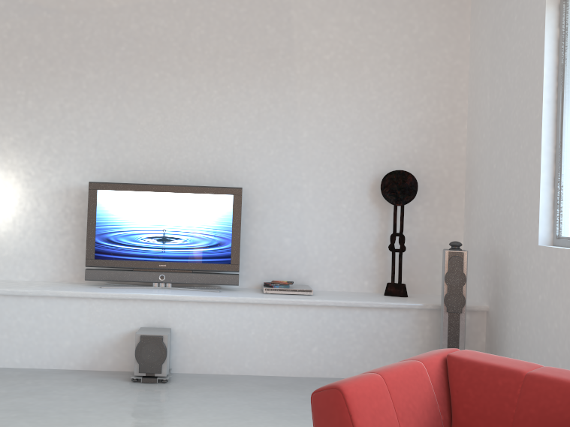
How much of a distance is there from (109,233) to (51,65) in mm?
1659

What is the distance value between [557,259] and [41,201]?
14.1 ft

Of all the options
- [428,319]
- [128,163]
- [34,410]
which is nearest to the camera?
[34,410]

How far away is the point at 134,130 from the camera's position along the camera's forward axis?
605cm

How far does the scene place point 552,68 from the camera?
15.8 feet

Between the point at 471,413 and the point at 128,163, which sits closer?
the point at 471,413

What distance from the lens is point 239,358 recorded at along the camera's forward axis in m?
5.54

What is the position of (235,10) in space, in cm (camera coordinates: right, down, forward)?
(-46, -189, 611)

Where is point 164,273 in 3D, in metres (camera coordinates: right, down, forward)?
(-1.07, 0.53, 5.84)

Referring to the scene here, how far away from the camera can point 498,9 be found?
5656 millimetres

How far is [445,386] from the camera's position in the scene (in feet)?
10.3

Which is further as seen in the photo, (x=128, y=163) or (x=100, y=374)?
(x=128, y=163)

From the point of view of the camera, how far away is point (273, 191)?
6156 mm

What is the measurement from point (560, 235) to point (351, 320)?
69.8 inches

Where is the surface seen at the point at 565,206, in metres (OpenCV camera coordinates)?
(1.93, -0.05, 4.71)

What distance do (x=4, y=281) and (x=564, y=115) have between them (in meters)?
4.78

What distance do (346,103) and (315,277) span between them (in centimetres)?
164

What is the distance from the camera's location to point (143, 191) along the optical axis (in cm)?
582

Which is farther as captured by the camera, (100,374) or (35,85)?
(35,85)

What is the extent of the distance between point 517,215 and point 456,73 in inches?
68.5

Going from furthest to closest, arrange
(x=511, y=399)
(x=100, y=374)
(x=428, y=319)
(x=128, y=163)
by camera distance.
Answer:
(x=128, y=163) → (x=428, y=319) → (x=100, y=374) → (x=511, y=399)

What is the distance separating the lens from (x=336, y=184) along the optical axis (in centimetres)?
621

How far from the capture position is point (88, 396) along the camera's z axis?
15.4 feet
